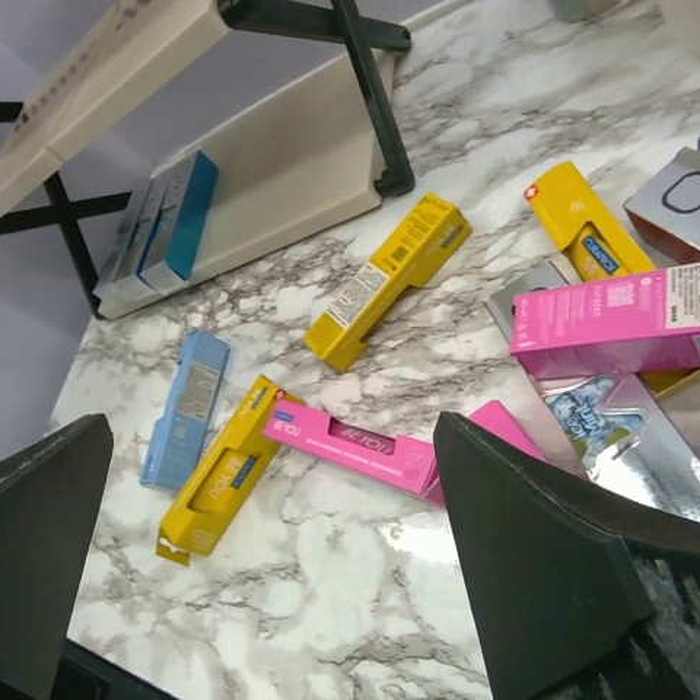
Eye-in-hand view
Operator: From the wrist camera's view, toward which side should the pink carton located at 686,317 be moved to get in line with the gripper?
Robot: left
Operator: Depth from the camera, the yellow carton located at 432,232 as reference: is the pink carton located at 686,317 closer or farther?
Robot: closer
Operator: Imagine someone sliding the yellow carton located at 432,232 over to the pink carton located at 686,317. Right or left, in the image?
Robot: right
